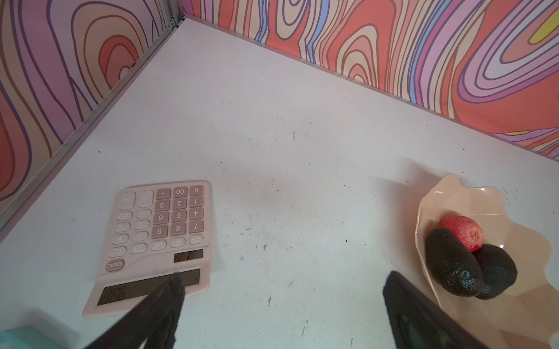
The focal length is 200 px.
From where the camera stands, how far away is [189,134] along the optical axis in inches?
13.69

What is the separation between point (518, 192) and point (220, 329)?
2.202ft

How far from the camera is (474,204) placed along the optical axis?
1.189 feet

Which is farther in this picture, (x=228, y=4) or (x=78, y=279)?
(x=228, y=4)

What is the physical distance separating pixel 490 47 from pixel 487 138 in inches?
8.60

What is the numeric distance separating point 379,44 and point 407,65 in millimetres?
85

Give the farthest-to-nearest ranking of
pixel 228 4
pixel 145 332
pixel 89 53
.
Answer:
pixel 228 4 > pixel 89 53 > pixel 145 332

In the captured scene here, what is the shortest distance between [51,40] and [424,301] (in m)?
0.485

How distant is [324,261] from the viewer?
1.012ft

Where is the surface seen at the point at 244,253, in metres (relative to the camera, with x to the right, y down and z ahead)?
(-0.049, 0.105, 0.291)

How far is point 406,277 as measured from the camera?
1.063 feet

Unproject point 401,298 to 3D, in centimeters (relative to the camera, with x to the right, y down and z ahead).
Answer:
(4.9, 4.7, 8.2)

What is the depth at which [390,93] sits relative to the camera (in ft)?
1.750

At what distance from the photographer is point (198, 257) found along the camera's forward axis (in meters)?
0.254

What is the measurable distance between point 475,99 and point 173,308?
712 mm

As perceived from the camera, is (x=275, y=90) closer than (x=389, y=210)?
No

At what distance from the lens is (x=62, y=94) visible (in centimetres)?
32.4

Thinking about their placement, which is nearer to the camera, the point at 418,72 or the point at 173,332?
the point at 173,332

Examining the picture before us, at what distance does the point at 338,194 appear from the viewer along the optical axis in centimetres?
35.9

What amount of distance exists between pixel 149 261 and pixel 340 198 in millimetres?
290

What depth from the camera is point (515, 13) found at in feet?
1.175

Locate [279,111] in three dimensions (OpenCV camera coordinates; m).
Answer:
(0.001, -0.119, 0.408)

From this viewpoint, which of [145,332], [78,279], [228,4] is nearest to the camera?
[145,332]
